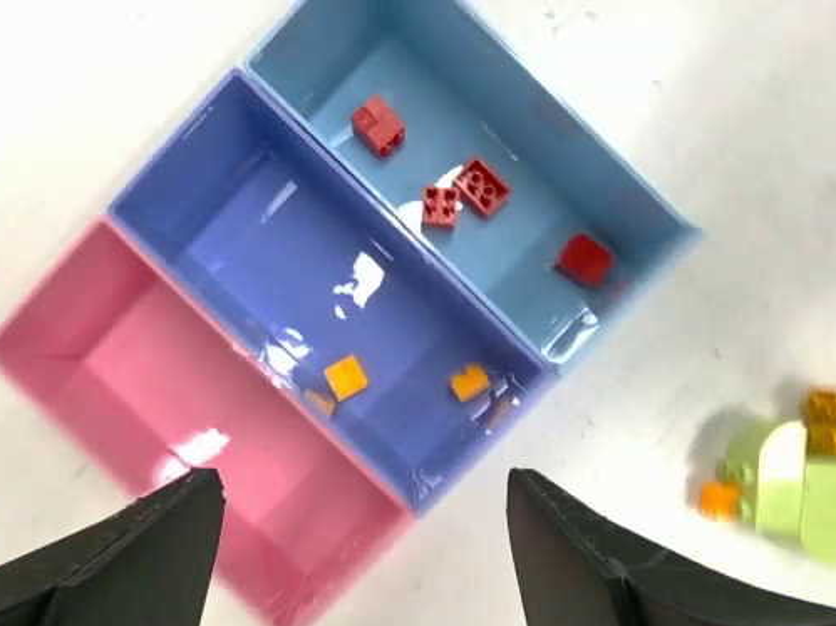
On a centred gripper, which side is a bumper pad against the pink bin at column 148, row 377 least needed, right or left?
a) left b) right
b) right
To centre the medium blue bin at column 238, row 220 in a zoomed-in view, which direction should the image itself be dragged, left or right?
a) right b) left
a) right
